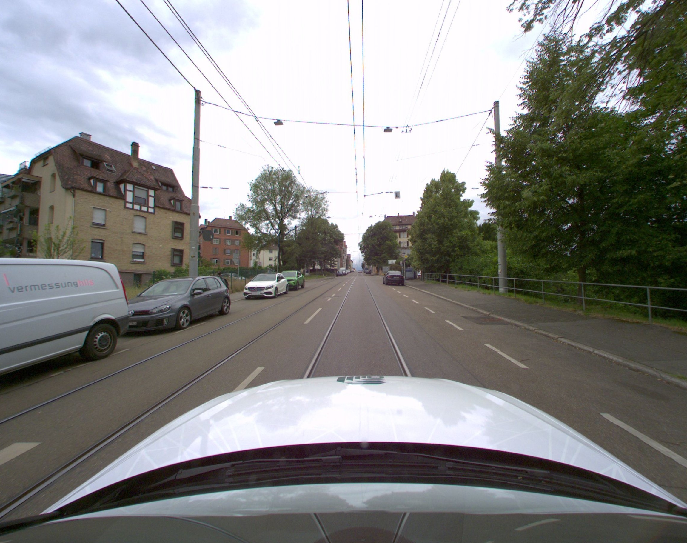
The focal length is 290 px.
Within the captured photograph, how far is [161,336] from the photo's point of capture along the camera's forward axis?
24.7 feet

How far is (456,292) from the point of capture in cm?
1693

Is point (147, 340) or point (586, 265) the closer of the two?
point (147, 340)

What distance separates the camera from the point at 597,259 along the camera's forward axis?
9960mm

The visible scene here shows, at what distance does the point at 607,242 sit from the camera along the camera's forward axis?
816 cm

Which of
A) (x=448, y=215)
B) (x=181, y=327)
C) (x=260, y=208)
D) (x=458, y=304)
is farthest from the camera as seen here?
(x=260, y=208)

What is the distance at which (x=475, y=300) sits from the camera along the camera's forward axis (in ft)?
42.4

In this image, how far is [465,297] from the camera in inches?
564

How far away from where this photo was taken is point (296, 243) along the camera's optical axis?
50.6 metres

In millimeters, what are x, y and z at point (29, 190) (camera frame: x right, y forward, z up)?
(-32439, 31402, 8277)

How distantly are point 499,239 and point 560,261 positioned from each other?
347cm

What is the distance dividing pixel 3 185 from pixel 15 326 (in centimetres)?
4139

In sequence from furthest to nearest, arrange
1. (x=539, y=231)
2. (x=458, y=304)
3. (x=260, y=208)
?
(x=260, y=208) → (x=458, y=304) → (x=539, y=231)

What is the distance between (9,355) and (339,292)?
1577 centimetres

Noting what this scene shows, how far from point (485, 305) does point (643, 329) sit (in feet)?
17.4

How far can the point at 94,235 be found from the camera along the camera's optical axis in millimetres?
28320

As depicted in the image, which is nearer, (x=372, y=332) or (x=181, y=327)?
(x=372, y=332)

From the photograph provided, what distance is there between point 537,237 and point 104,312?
37.5 ft

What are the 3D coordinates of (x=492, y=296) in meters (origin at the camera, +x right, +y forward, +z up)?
(7.19, 13.64, -1.19)

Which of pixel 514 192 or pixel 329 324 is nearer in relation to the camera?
pixel 329 324

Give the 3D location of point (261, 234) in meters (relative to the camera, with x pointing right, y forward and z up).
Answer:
(-14.21, 51.19, 6.46)

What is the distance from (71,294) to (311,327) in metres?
4.68

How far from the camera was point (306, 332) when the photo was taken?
23.4 feet
